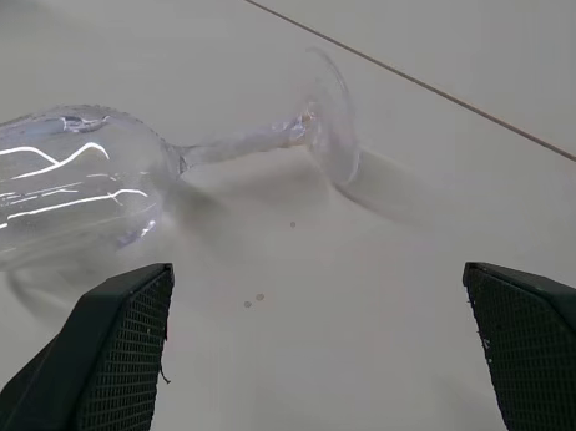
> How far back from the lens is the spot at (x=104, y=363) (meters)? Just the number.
0.064
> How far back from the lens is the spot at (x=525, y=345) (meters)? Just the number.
0.081
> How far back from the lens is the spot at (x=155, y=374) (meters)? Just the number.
0.087
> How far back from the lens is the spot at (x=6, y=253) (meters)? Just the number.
0.211
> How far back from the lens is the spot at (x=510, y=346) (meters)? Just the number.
0.085
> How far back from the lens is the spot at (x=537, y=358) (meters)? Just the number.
0.077
